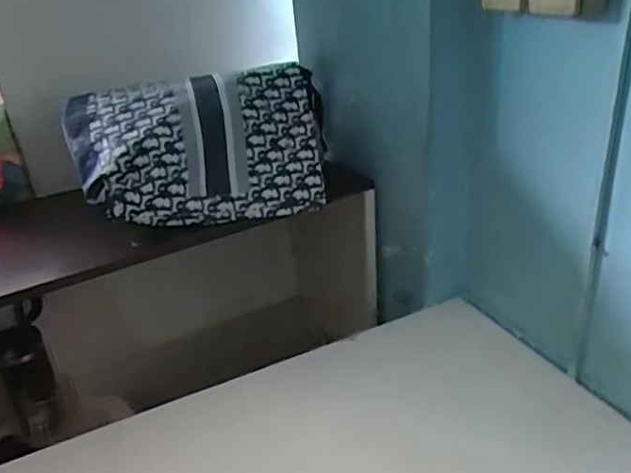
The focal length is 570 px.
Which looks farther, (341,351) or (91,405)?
(91,405)

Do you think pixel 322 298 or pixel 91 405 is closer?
pixel 91 405

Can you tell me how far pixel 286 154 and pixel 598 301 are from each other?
49.7 cm

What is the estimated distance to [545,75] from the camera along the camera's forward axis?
823 mm

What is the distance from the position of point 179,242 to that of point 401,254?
411 millimetres

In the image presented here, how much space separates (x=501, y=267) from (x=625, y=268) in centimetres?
28.0

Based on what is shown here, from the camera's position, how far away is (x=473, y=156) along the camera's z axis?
2.990 feet

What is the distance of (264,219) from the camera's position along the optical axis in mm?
887

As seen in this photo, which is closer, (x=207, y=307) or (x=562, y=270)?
(x=562, y=270)

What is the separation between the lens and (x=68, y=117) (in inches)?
35.44

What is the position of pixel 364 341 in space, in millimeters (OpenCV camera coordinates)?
(82, 177, 958)

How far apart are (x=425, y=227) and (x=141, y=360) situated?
0.707 metres

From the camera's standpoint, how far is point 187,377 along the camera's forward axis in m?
1.329

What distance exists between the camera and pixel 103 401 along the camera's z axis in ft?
3.807

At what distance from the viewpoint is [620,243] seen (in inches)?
27.97

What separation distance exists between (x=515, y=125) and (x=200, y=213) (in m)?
0.501

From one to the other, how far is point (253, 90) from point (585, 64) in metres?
0.490

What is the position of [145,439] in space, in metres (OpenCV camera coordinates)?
(-0.240, 0.287, 0.806)

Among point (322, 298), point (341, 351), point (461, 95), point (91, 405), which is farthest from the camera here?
point (322, 298)

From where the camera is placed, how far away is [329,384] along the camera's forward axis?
904 mm

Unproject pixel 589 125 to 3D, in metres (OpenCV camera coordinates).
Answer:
(0.413, -0.167, 0.859)

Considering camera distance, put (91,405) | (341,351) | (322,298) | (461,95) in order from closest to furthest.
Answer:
(461,95)
(341,351)
(91,405)
(322,298)

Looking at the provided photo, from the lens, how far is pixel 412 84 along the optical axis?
2.911 feet
